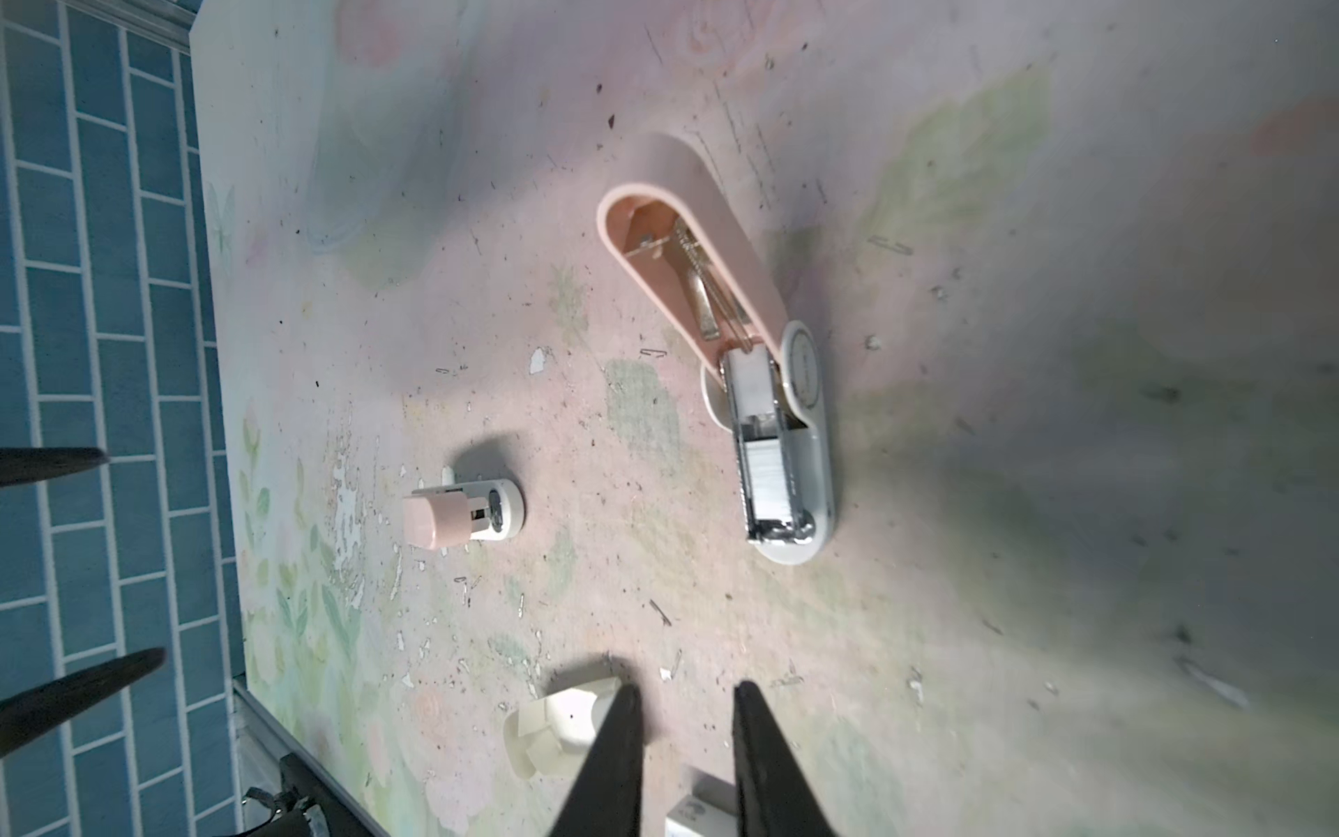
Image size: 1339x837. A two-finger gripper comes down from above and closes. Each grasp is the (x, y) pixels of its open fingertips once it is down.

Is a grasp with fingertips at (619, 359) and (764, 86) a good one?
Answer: Yes

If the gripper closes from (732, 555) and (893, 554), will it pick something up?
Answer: No

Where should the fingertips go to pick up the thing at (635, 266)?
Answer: [[600, 322], [858, 218]]

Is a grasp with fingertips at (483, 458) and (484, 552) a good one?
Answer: Yes

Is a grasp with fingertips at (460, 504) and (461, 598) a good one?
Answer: No

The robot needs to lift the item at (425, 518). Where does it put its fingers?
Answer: [[483, 455], [485, 556]]

